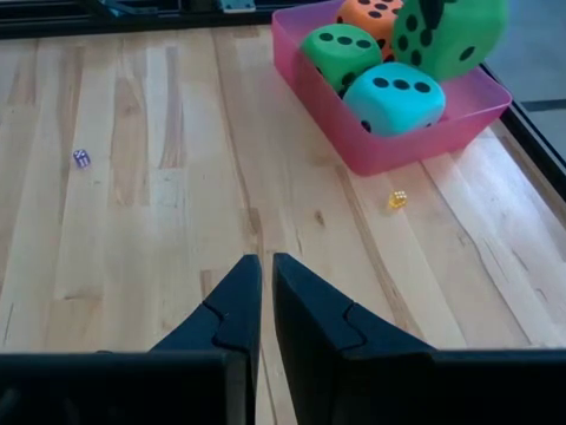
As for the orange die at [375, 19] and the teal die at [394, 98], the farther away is the orange die.
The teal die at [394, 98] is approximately 91 millimetres in width.
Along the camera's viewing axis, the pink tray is 398 millimetres out.
